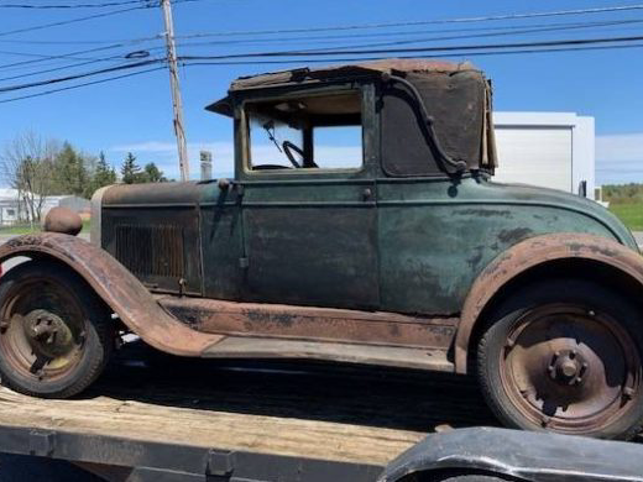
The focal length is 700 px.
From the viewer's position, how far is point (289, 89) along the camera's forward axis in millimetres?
3674

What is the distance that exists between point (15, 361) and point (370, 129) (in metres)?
2.35

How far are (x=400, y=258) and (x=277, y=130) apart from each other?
113 cm

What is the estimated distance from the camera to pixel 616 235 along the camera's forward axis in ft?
10.8

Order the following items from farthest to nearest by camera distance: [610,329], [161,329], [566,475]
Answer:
[161,329]
[610,329]
[566,475]

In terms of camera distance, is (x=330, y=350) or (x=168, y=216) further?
(x=168, y=216)

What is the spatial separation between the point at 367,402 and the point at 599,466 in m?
1.64

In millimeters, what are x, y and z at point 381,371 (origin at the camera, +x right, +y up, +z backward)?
(357, -776, -4128)

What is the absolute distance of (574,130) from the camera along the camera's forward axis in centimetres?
2698

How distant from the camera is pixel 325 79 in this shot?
11.7 feet

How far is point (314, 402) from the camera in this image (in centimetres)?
372

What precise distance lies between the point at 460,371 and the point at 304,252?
1.06 m

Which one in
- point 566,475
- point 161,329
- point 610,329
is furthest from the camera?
point 161,329

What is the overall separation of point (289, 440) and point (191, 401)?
933 millimetres

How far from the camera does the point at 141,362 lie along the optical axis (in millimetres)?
4456

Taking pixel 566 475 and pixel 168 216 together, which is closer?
pixel 566 475

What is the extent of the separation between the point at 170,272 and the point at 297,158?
40.1 inches

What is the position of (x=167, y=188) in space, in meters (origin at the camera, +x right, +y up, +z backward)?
(-0.93, 0.32, -4.22)

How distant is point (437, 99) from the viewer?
3463 millimetres

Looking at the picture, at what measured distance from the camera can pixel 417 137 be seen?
3466 mm

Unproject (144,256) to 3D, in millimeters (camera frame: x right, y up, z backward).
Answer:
(-1077, -94, -4259)

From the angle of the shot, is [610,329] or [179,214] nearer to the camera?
[610,329]

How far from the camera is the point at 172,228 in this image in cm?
411
